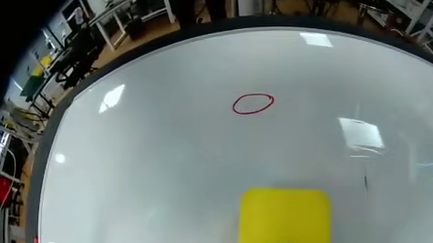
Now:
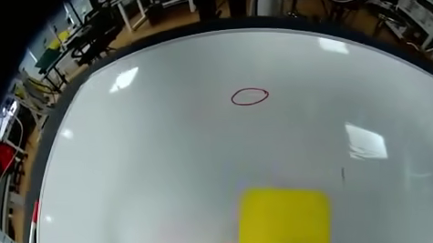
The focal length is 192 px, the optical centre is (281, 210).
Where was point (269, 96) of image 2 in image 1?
[263, 98]
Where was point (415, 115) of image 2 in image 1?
[413, 103]
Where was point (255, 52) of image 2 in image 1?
[243, 54]
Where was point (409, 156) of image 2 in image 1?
[413, 146]
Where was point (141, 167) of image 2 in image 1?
[138, 187]
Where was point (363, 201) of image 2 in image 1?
[373, 199]
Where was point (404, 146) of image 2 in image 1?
[407, 137]
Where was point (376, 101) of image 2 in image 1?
[374, 93]
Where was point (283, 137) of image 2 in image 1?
[283, 141]
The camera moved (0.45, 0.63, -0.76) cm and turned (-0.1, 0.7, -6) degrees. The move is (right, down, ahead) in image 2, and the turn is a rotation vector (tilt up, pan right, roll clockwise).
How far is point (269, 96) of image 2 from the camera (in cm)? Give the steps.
Same point in image 1: (263, 98)
Lens distortion: too large to triangulate
Depth by eye: about 16.4 cm
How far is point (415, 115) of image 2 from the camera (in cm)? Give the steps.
Same point in image 1: (413, 103)
Lens distortion: too large to triangulate
Depth by eye: about 18.3 cm
